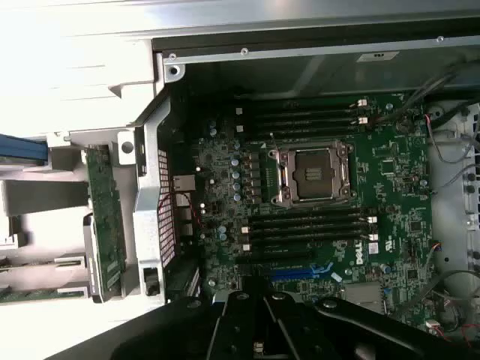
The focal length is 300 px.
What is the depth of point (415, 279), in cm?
35.8
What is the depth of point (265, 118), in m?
0.352
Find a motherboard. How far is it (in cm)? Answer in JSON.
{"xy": [312, 199], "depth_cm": 35.2}
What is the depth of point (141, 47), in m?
0.201
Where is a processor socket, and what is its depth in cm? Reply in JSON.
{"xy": [312, 169], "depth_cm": 35.2}
